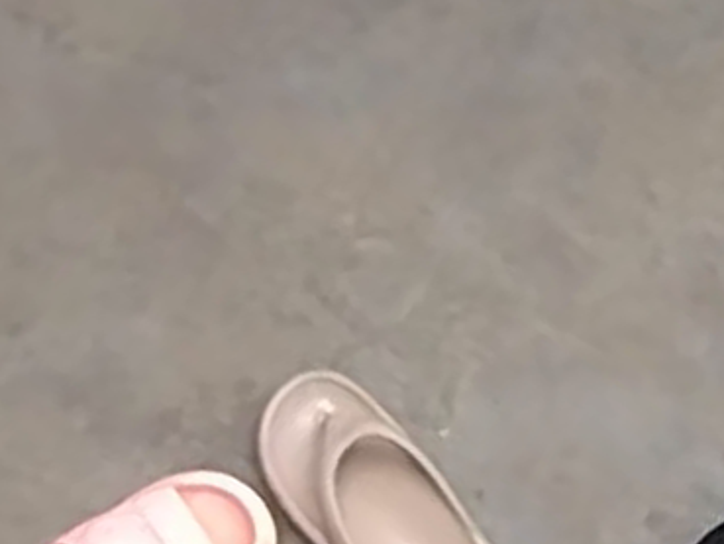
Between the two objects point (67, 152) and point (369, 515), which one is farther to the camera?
point (67, 152)

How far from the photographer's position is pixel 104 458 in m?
1.040

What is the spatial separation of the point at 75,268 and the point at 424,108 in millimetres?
325

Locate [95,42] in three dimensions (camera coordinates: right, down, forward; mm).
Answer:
(-231, -199, 1235)

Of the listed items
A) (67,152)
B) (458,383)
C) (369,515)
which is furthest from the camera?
(67,152)

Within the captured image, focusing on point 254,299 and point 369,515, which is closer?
point 369,515

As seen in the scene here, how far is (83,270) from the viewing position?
3.642 feet

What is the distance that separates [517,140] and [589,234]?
0.105 metres

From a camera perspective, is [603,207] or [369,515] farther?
[603,207]

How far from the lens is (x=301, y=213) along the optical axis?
114.4 cm

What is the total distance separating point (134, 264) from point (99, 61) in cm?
21.2

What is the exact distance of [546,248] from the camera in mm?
1101

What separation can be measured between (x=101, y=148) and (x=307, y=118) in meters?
0.174

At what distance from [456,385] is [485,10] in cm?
38.4

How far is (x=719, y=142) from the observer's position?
1137 millimetres

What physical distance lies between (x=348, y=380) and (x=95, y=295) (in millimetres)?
224

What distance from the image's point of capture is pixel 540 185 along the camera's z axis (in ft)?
3.671

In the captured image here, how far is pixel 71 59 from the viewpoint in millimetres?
1224

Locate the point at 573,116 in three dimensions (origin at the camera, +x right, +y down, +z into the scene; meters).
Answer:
(0.174, -0.127, 1.132)

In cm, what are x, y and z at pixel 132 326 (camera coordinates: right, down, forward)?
(-17.8, 4.3, 109.0)

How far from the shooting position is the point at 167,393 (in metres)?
1.064

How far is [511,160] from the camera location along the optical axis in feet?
3.728

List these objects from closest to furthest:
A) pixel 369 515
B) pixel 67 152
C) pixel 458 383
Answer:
1. pixel 369 515
2. pixel 458 383
3. pixel 67 152
